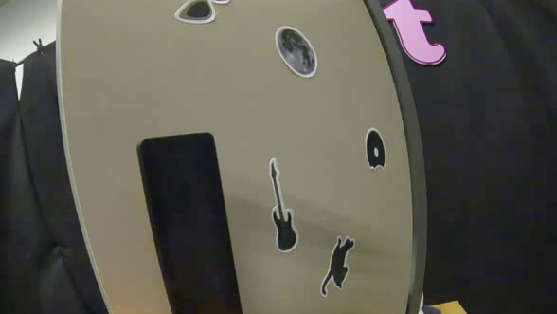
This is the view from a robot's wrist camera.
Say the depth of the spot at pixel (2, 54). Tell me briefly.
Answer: About 0.944 m.
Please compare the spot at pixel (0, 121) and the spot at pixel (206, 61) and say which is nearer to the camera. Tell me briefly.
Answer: Closer: the spot at pixel (206, 61)
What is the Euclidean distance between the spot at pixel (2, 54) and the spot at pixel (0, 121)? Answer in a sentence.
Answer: They're about 0.535 m apart.
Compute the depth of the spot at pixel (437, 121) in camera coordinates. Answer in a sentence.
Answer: Its depth is about 0.729 m.
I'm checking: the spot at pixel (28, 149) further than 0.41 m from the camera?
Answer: Yes
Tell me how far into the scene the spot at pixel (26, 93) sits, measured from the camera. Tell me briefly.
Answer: Estimated at 0.885 m.
